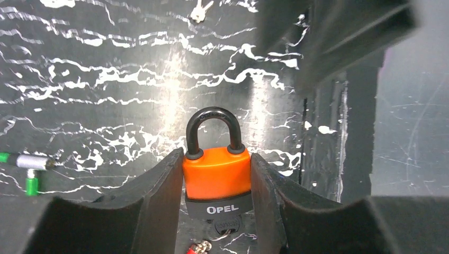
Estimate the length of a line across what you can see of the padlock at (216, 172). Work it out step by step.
Physical size ≈ 7.1 cm
Endpoints: (213, 107), (219, 218)
Apparent size = √((219 - 213)² + (218 - 107)²) = 111 px
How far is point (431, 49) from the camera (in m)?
0.39
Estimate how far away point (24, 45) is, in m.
0.34
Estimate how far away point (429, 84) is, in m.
0.39
